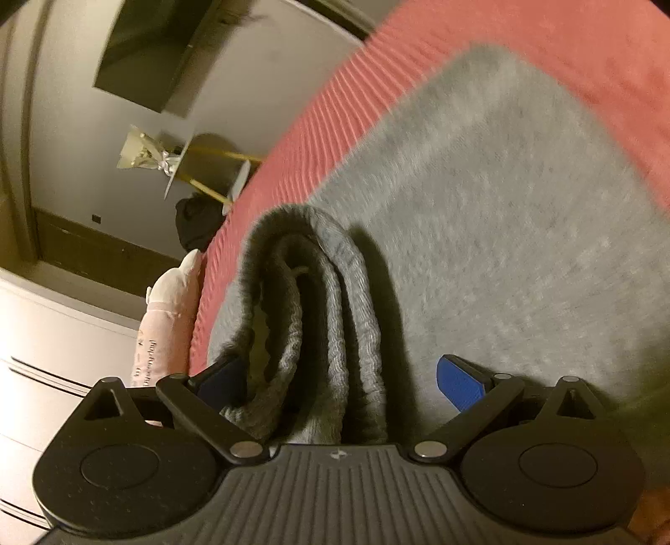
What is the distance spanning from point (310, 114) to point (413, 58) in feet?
0.726

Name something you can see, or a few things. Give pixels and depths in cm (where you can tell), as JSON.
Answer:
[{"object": "small side table", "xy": [210, 164], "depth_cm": 188.1}, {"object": "wall screen", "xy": [155, 55], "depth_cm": 113.3}, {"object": "pants", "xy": [503, 210]}]

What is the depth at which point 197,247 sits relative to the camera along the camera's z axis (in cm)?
195.7

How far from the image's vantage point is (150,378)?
1.881 feet

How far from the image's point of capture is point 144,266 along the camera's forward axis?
8.402 feet

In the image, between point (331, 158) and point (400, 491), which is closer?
point (400, 491)

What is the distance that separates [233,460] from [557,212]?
0.455ft

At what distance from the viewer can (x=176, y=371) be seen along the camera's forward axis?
611 millimetres

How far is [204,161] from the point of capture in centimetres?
185.4

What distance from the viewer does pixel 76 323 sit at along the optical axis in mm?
1296

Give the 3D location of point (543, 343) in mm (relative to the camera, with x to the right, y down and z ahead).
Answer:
(78, 22, 98)

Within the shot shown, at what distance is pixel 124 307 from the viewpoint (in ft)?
8.561

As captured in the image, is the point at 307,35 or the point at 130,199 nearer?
the point at 307,35

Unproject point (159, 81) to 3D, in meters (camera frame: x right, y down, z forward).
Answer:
(-1.047, -1.188, 1.277)

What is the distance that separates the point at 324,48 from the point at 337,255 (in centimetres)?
173.9

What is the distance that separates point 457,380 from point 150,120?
223.0 centimetres

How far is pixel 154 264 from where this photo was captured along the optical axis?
2587 mm
